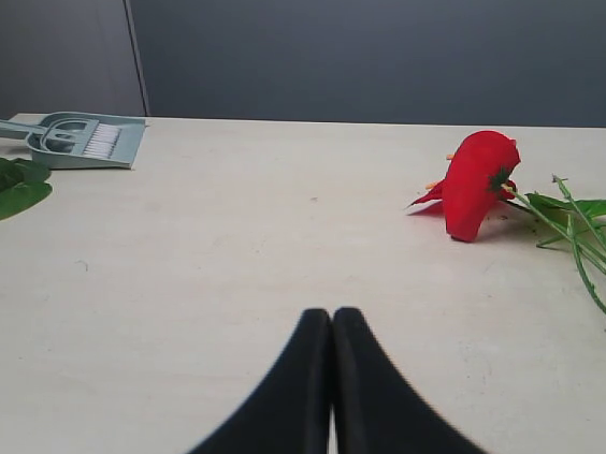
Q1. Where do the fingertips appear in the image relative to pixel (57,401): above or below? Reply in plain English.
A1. The fingertips appear above pixel (57,401) in the image.

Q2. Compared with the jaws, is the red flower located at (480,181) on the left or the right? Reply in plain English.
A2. The red flower located at (480,181) lies to the gripper's right.

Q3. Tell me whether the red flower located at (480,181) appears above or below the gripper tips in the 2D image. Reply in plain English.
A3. In the 2D image, the red flower located at (480,181) is above the gripper tips.

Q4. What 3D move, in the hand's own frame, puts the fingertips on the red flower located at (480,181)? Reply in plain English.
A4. The fingertips will meet the red flower located at (480,181) after a gripper-frame move of 128 mm to the right, 61 mm down and 319 mm forward.

